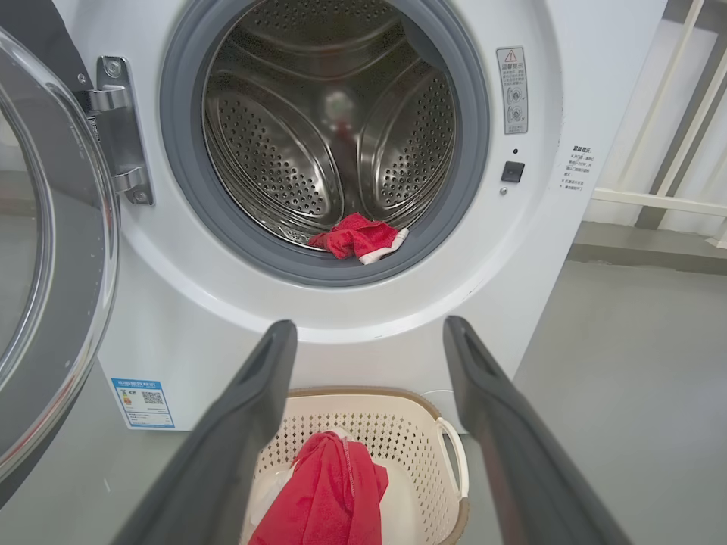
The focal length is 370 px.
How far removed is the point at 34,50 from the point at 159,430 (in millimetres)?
534

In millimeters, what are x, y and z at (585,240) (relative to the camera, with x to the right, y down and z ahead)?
(794, -115, 1283)

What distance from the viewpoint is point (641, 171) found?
132.1cm

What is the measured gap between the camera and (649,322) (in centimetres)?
96.5

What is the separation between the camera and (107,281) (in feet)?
0.84

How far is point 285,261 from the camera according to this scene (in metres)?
0.45

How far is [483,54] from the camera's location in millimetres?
333

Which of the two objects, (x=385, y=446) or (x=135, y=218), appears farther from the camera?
(x=385, y=446)

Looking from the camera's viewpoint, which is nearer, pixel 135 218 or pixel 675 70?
pixel 135 218

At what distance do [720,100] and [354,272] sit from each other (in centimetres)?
157.3

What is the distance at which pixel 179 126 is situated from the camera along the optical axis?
0.36 m

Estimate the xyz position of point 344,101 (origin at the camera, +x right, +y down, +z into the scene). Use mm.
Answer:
(-35, -314, 669)

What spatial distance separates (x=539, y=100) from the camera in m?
0.35

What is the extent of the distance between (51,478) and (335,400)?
16.16 inches

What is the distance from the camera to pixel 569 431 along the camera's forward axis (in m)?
0.65

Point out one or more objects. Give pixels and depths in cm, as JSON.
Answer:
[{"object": "basket", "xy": [419, 412], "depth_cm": 52.1}]

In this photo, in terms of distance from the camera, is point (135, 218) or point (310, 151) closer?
point (135, 218)

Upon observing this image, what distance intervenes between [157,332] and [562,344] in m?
0.83
